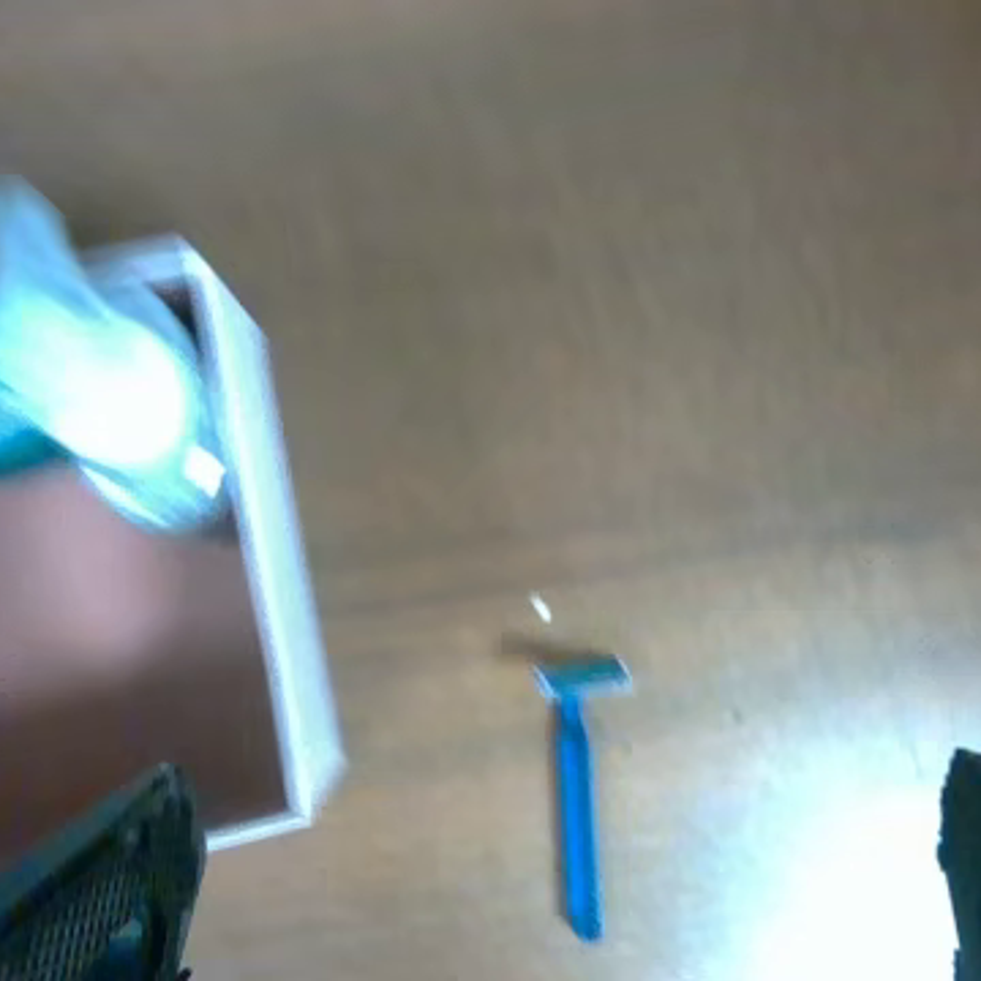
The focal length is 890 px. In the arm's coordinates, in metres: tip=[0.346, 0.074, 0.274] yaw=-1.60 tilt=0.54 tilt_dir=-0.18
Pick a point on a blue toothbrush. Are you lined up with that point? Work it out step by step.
Blue toothbrush: at (589, 677)
Where the gripper would land: (480, 642)
Error right in the picture ≈ 0.047 m
Error up in the picture ≈ -0.015 m
Picture right, in the arm's axes = (cos(yaw), sin(yaw)) = (cos(-1.60), sin(-1.60)) = (-0.029, -1.000)
Picture up, in the arm's axes = (-sin(yaw), cos(yaw)) = (1.000, -0.029)
Move = error right * picture right + error up * picture up = 0.047 * (-0.029, -1.000) + (-0.015) * (1.000, -0.029) = (-0.016, -0.047) m
New position = tip + move = (0.346, 0.074) + (-0.016, -0.047) = (0.330, 0.027) m
Distance to move = sqrt((-0.016)^2 + (-0.047)^2) = 0.050 m
Lined up (within 0.02 m)? 0.050 >= 0.02, so no
